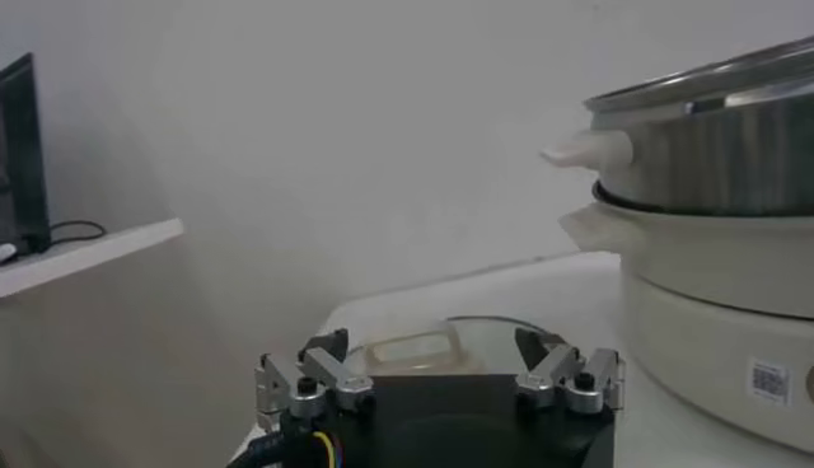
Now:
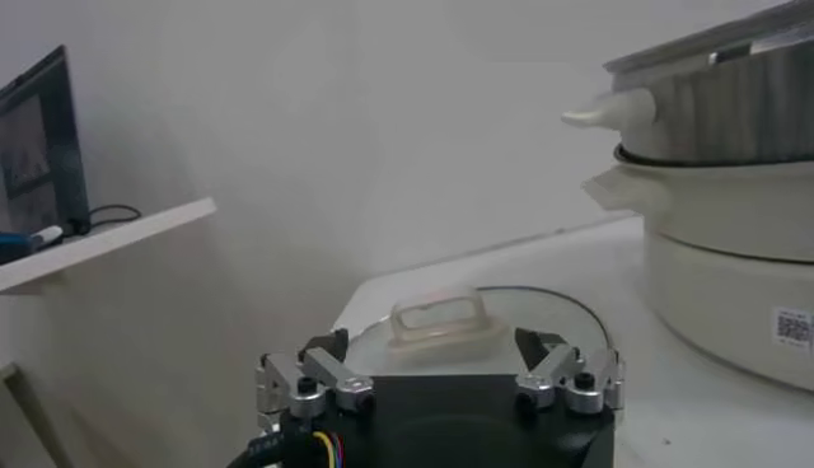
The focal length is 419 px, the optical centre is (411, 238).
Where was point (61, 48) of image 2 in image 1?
[29, 56]
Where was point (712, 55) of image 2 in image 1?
[688, 105]
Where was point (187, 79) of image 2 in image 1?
[163, 93]
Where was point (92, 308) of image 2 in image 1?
[50, 325]
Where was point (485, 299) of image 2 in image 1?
[460, 333]
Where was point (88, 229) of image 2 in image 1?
[47, 247]
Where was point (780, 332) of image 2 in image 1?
[755, 384]
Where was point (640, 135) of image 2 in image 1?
[617, 176]
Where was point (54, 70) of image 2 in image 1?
[19, 78]
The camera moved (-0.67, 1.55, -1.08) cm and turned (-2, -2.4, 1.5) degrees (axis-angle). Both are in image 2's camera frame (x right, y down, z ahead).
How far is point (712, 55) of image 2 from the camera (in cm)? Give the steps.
Match in image 1: (688, 105)
Lens distortion: small
Corrected for the turn = (688, 105) rotated by (2, 2.4, -1.5) degrees = (714, 77)
Parallax in y = 77 − 55 = 22 px
Pixels from centre = 77 − 238 = -161 px
Depth = (focal length × move down − pixels from centre × move ahead) ÷ parallax = (419 × 1.55 − (-161) × (-1.08)) ÷ 22 = (649.45 − 173.88) ÷ 22 = 475.57 ÷ 22 = 21.6 cm
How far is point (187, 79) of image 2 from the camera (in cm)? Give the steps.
Match in image 1: (163, 93)
Lens distortion: small
Corrected for the turn = (163, 93) rotated by (2, 2.4, -1.5) degrees = (179, 86)
Parallax in x = 179 − 187 = -8 px, too small to triangulate
Depth by eye ≈ 67.7 cm
